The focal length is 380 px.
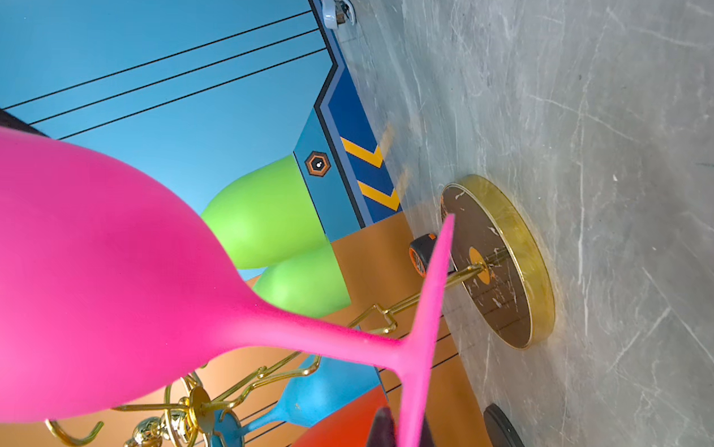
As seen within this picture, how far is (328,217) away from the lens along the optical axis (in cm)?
71.5

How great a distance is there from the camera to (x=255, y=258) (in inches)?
13.17

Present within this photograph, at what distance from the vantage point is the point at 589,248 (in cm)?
21.5

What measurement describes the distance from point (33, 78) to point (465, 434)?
951 millimetres

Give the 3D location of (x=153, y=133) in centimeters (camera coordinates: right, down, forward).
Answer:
(-34.6, -14.8, 70.6)

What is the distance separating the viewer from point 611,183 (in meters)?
0.179

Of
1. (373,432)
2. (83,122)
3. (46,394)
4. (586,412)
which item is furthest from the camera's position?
(83,122)

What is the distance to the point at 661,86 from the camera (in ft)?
0.448

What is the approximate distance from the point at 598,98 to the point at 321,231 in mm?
228

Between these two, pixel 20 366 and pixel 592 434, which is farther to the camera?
pixel 592 434

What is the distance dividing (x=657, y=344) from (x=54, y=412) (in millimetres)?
253

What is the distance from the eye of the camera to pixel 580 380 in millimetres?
281

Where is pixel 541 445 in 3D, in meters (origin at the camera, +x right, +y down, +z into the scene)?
(0.217, 0.242, 0.427)

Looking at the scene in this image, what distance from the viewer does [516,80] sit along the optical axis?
0.735 ft

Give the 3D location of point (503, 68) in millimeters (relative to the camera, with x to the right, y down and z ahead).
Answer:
(95, -93, 232)

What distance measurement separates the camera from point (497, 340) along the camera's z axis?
43.9 cm

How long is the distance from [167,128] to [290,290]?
45.0 cm

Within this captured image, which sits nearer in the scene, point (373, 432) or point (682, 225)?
point (373, 432)

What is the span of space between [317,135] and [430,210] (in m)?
0.306

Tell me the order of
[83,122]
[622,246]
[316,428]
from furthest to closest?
1. [83,122]
2. [316,428]
3. [622,246]

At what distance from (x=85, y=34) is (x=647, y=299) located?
0.874 metres

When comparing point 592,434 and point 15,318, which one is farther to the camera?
point 592,434

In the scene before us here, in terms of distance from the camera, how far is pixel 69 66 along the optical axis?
2.304ft
